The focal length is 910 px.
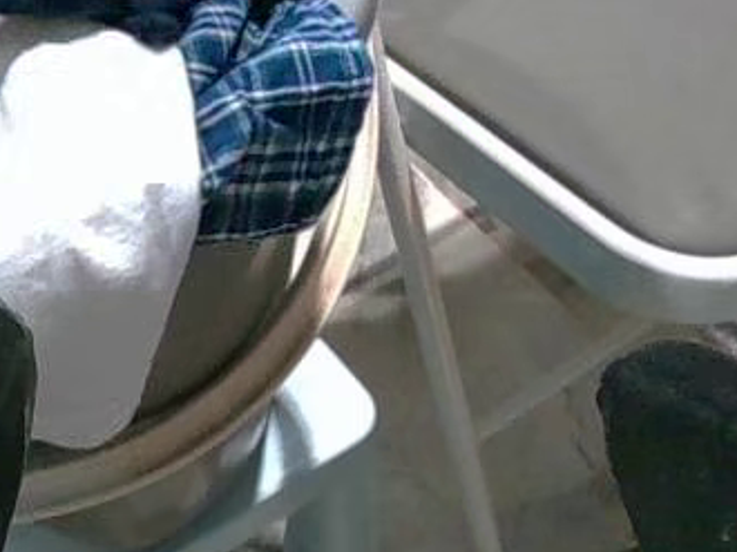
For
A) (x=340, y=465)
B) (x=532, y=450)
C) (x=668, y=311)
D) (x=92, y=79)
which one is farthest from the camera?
(x=532, y=450)

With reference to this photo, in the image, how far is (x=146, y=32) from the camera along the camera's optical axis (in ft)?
0.818

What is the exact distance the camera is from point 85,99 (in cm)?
23.3

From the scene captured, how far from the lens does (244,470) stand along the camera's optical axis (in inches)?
20.48

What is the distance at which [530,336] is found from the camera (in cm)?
93.5

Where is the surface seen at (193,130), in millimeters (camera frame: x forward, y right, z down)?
(237, -46, -38)

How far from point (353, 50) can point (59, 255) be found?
10.3 centimetres

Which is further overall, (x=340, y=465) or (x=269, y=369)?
(x=340, y=465)

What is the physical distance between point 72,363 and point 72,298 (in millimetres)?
20

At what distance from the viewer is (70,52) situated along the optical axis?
9.40 inches

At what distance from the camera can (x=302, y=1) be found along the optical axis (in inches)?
10.86

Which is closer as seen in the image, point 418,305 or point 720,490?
point 720,490

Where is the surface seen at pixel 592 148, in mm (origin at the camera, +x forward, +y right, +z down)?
(509, 118, -67)

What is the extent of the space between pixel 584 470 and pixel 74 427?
695mm

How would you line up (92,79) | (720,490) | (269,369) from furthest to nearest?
(269,369), (92,79), (720,490)

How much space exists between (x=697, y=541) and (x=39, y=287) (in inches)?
6.65

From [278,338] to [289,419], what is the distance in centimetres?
18.8

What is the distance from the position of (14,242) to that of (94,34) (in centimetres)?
6.7

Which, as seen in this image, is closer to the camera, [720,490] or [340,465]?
[720,490]

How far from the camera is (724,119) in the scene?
53.0cm

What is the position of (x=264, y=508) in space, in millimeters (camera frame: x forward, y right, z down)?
(520, -61, 137)

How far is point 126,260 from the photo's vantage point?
0.222 metres

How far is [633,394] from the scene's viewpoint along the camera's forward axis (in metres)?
0.098
